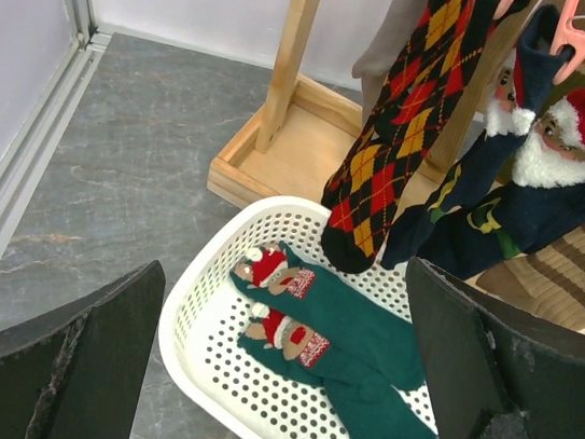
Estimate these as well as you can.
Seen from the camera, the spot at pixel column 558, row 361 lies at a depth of 7 centimeters.
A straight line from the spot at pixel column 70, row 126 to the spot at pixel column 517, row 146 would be 53 centimeters long.
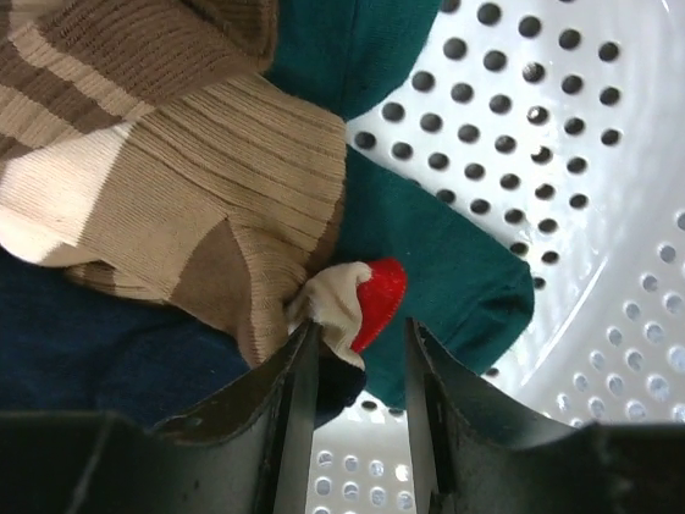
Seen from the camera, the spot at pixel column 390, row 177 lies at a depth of 15 centimeters.
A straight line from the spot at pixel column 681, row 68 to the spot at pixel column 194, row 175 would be 13 centimeters long.
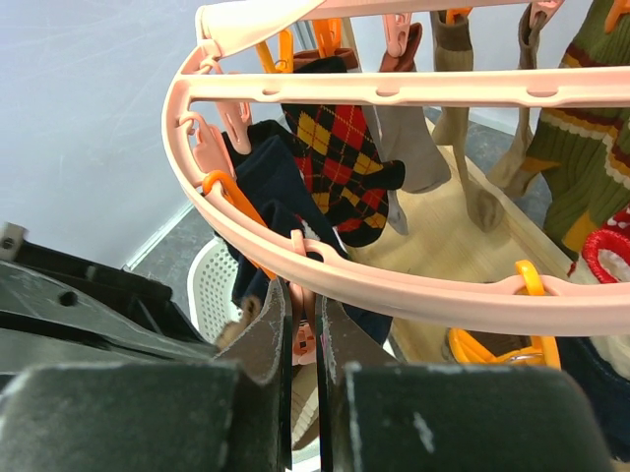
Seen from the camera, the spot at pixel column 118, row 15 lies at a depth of 61 centimeters.
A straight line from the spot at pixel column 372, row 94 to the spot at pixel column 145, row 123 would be 66 centimeters long.
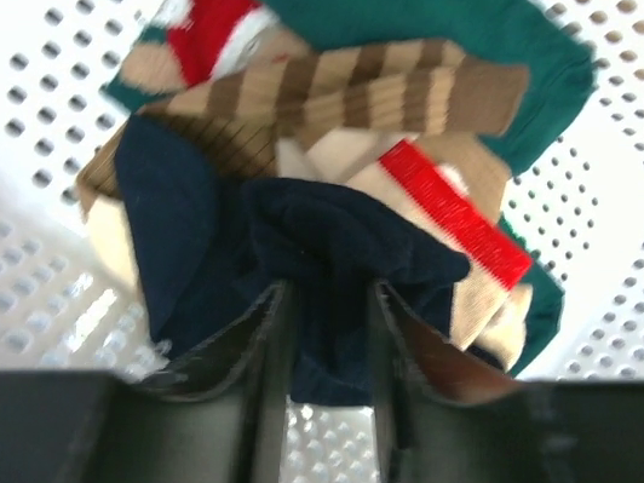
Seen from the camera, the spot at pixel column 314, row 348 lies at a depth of 15 centimeters.
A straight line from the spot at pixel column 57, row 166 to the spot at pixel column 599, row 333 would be 27 centimeters long.
